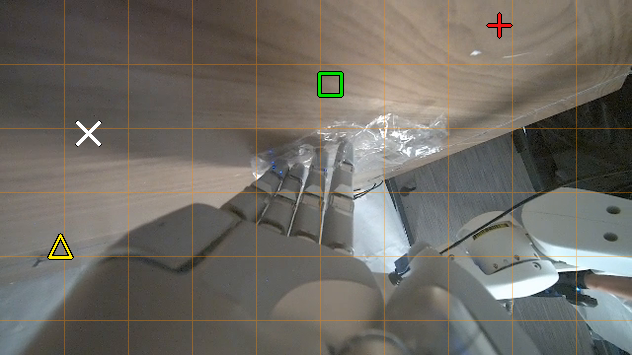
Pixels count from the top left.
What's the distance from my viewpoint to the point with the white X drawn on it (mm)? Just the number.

82

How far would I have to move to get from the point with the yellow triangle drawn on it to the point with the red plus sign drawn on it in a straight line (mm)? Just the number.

404

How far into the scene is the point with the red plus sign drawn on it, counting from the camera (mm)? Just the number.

93

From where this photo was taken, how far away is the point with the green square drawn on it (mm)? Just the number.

97

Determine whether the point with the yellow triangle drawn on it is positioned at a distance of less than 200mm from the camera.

nope

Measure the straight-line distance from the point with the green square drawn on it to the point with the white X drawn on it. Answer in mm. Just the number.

95

